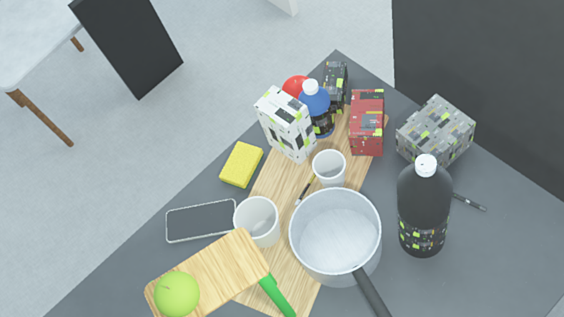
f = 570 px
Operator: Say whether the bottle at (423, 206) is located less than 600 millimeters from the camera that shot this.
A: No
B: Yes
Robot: A
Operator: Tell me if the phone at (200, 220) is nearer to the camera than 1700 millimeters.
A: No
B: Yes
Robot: B
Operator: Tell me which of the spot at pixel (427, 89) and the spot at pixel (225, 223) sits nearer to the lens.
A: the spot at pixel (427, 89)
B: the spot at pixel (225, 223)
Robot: B
